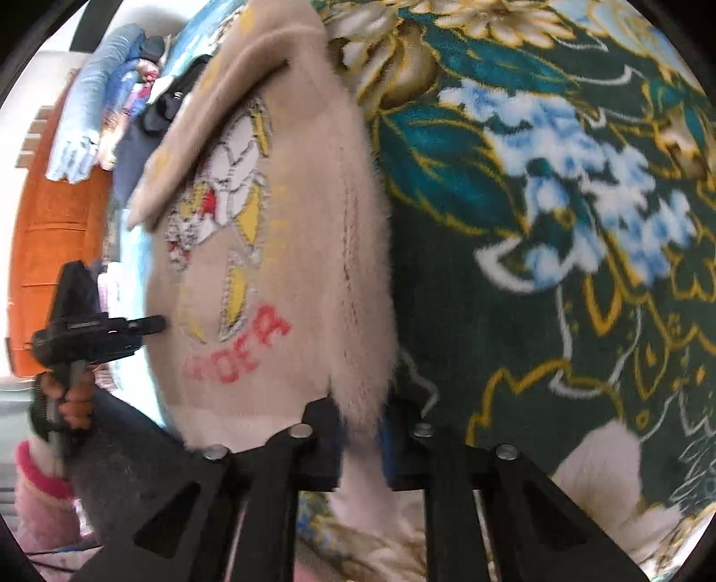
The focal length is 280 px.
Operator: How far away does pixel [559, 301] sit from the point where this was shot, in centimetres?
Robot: 8.4 centimetres
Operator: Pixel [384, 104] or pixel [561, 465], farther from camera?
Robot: pixel [384, 104]
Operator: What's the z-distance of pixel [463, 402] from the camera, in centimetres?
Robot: 10.7 centimetres
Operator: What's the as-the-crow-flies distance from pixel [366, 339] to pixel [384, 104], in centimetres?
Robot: 12.7 centimetres
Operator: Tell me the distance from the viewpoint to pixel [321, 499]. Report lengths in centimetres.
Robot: 16.0 centimetres
